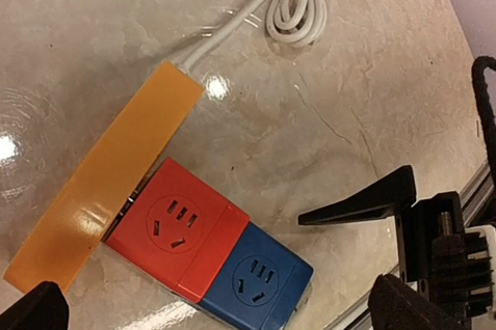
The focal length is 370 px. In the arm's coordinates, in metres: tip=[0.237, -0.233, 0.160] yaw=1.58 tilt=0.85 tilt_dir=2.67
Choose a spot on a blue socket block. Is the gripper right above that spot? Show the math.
Blue socket block: pixel (256, 292)
Spot straight below the gripper: (130, 265)
Error right in the picture ≈ 0.074 m
Error up in the picture ≈ -0.020 m
Picture right, in the arm's axes = (cos(yaw), sin(yaw)) = (cos(1.58), sin(1.58)) = (-0.009, 1.000)
Picture up, in the arm's axes = (-sin(yaw), cos(yaw)) = (-1.000, -0.009)
Move = error right * picture right + error up * picture up = 0.074 * (-0.009, 1.000) + (-0.020) * (-1.000, -0.009) = (0.019, 0.074) m
New position = tip + move = (0.237, -0.233) + (0.019, 0.074) = (0.256, -0.159) m
Length of the move = sqrt(0.019^2 + 0.074^2) = 0.076 m
Lined up (within 0.02 m)? 0.076 >= 0.02, so no
